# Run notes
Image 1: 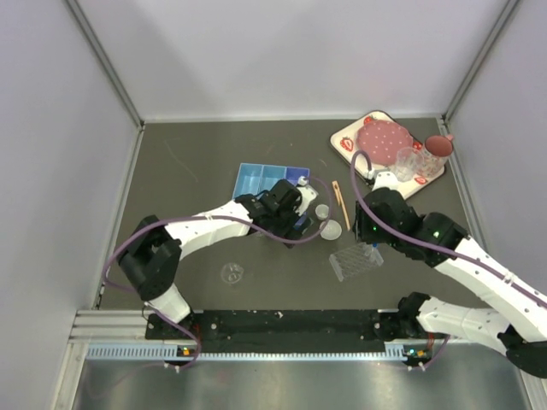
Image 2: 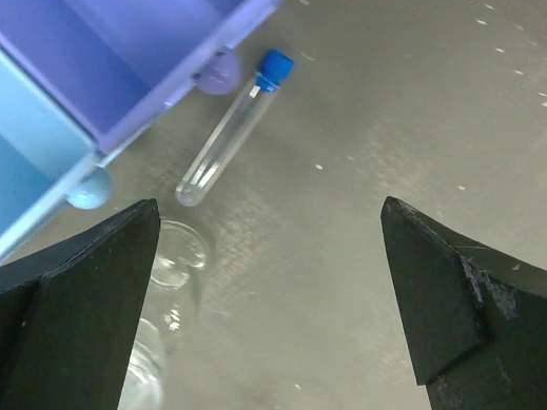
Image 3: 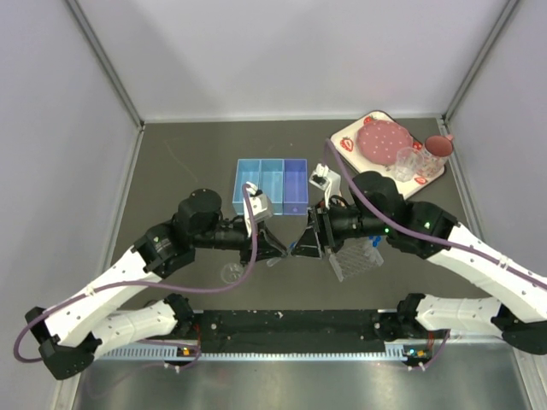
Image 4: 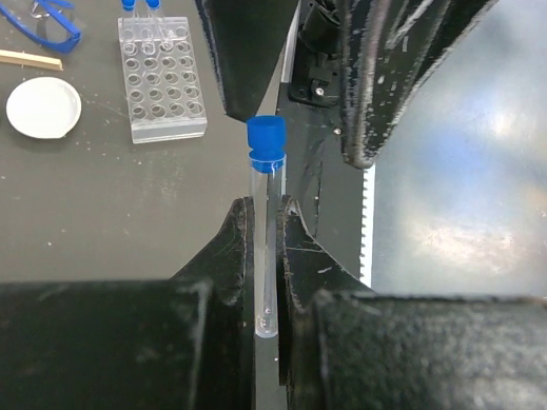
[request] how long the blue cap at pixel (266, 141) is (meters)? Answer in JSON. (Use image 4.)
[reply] {"result_m": 0.02}
